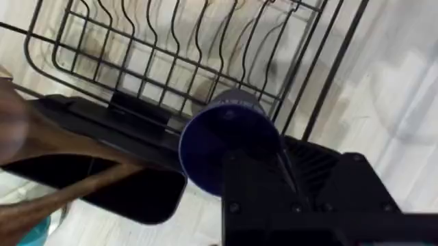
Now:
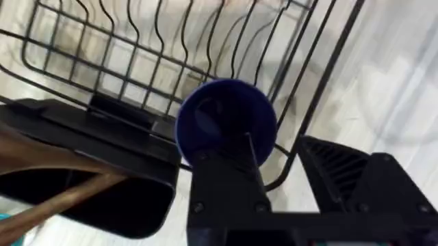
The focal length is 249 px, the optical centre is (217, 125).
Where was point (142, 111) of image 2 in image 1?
[158, 108]
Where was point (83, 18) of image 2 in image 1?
[107, 24]
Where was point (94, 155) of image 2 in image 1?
[115, 144]
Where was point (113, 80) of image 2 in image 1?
[133, 80]
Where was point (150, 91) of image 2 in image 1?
[167, 90]
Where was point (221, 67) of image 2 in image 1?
[233, 66]
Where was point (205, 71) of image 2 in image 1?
[218, 70]
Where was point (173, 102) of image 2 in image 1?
[187, 100]
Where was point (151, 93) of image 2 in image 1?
[167, 92]
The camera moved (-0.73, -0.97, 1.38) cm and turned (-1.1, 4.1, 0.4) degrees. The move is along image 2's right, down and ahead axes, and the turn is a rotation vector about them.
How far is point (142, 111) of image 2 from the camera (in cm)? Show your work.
Same point in image 1: (158, 108)
Lens distortion: small
With the camera's turn undone = (158, 108) rotated by (1.1, -4.1, -0.4) degrees = (139, 103)
Disparity in y = 103 - 111 = -8 px, too small to triangulate
Depth: about 28.2 cm
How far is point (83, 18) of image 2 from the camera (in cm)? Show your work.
Same point in image 1: (107, 24)
Lens distortion: small
With the camera's turn undone = (107, 24) rotated by (1.1, -4.1, -0.4) degrees = (83, 16)
Disparity in y = 16 - 18 = -2 px, too small to triangulate
Depth: about 27.8 cm
